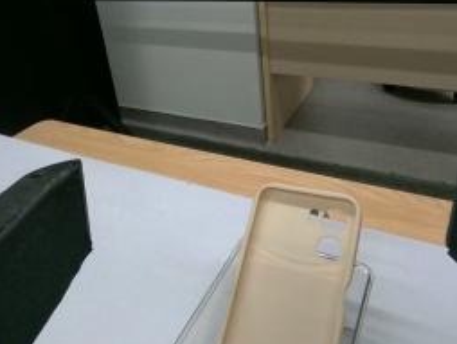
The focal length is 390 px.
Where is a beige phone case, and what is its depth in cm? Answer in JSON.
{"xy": [283, 330], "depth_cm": 26.3}
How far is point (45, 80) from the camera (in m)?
1.526
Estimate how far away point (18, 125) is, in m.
1.494
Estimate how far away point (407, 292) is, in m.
0.329
